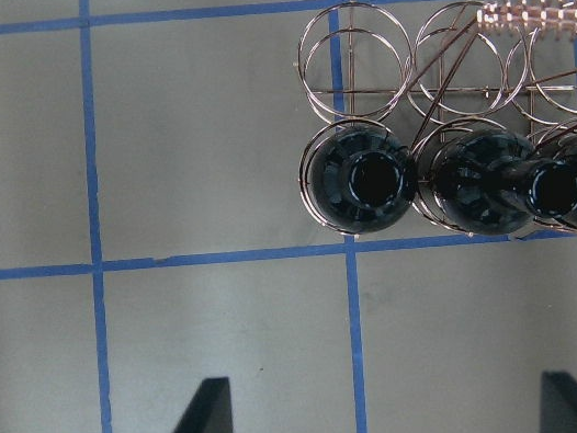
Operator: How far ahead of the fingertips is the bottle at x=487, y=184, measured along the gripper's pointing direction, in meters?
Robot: around 0.153m
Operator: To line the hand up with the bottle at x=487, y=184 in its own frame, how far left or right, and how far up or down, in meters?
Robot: right by 0.074m and up by 0.053m
